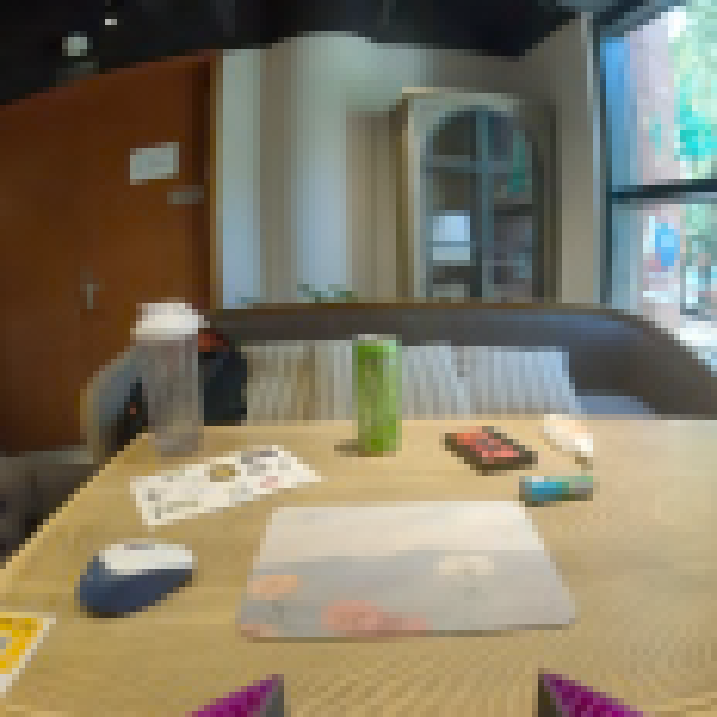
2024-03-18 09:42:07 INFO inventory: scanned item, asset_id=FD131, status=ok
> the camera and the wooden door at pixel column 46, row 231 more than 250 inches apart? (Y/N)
N
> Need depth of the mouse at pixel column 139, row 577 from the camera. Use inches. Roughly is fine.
roughly 15 inches
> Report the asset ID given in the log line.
The asset ID is FD131.
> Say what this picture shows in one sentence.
A light wooden table holds a mouse, a patterned mat, a green can, a shaker bottle and a few other small items, with a cushioned sofa behind it.
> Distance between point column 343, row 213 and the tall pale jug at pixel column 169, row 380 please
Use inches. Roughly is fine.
roughly 99 inches
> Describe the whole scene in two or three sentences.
A wooden table with several everyday items on it stands in front of a curved sofa with striped cushions. Behind the sofa are a wooden door on the left, a cabinet with an arched glass front, and a large window on the right. Two purple and dark gripper tips poke in at the bottom edge.
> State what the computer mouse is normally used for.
Moving a computer's cursor and clicking
